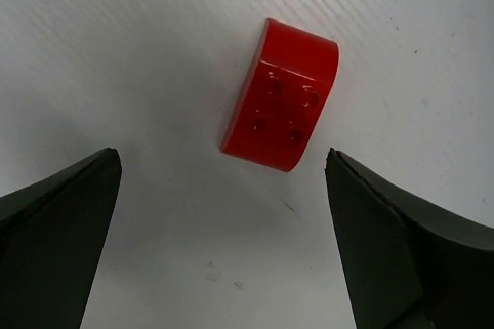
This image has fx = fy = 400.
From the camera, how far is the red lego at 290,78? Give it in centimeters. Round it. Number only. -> 16
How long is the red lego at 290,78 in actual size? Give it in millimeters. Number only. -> 58
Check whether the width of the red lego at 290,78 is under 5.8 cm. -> yes
